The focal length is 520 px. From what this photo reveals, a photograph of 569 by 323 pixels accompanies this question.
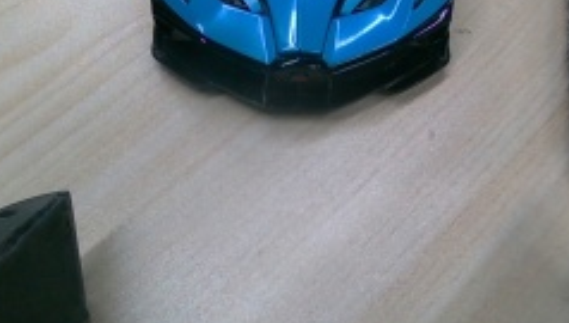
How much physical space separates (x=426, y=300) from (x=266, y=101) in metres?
0.052

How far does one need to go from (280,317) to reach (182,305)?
0.019 m

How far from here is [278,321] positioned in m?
0.098

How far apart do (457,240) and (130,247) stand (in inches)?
2.62

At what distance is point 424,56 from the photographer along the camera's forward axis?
0.378 ft

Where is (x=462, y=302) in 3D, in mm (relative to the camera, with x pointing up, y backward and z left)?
(-27, -100, -34)

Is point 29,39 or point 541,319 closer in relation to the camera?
point 541,319

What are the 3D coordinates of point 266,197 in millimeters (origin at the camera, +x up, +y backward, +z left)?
(-8, -110, 4)

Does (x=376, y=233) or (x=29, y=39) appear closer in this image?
(x=376, y=233)

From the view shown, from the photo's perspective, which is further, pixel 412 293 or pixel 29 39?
pixel 29 39

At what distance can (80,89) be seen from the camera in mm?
123

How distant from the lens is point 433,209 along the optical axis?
10.9 cm

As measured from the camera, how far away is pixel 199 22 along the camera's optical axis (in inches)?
4.28

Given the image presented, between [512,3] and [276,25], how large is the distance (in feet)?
0.226

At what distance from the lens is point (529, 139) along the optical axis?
0.117 m

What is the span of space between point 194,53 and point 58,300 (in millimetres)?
59

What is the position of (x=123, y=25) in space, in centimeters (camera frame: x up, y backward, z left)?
(3.5, -13.3, 4.1)

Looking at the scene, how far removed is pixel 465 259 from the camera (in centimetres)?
10.4

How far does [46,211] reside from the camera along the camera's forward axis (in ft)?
0.246

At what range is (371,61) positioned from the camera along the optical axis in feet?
0.357
